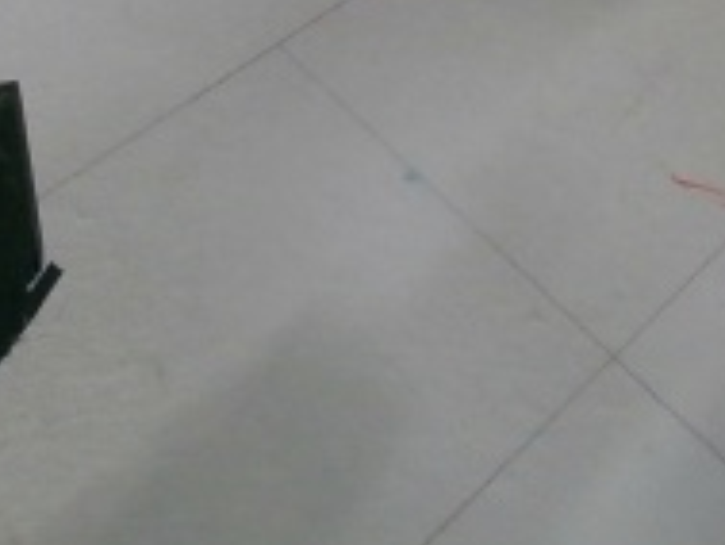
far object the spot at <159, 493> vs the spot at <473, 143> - the spot at <473, 143>
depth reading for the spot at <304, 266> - 15.3 centimetres
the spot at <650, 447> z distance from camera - 14.2 centimetres
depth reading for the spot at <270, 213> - 15.8 centimetres
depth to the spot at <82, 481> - 13.4 centimetres
